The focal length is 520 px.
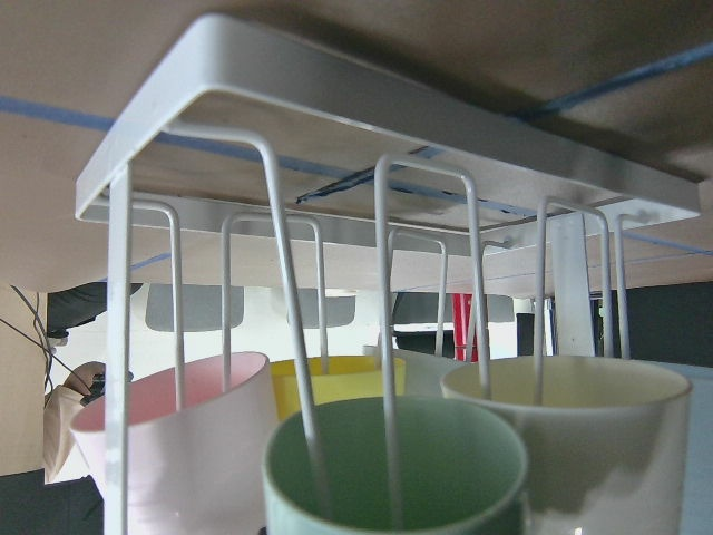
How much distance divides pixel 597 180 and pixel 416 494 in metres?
0.122

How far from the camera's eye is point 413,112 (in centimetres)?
12.3

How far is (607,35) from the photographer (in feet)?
0.355

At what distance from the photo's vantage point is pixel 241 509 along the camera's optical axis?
0.185m

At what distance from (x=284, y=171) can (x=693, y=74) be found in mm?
128

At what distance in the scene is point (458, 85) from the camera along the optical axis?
128mm

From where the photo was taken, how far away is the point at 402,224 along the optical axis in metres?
0.293

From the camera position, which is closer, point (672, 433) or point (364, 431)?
point (672, 433)

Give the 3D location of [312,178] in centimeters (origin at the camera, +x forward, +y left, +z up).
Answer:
(20.3, 1.7, 3.6)

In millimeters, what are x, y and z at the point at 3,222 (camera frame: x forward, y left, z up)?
(254, 174, 24)

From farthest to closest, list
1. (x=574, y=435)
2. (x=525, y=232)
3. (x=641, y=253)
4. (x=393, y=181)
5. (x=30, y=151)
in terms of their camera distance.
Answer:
(x=641, y=253) → (x=525, y=232) → (x=393, y=181) → (x=30, y=151) → (x=574, y=435)

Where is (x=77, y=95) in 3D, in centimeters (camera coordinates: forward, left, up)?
(12.6, 6.8, 4.3)

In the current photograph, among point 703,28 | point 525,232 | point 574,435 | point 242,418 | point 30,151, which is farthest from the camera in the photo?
point 525,232

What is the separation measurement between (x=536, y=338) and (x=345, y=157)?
9.7cm

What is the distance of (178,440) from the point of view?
0.564 ft

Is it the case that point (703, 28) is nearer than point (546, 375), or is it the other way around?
point (703, 28)

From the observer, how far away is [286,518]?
0.107 metres

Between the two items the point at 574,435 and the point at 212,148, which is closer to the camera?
the point at 574,435

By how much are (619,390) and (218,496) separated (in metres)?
0.146

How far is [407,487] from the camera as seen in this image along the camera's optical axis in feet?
0.561

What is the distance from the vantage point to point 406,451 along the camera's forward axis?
17.1cm

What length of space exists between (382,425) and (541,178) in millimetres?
119

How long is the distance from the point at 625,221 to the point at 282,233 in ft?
0.623
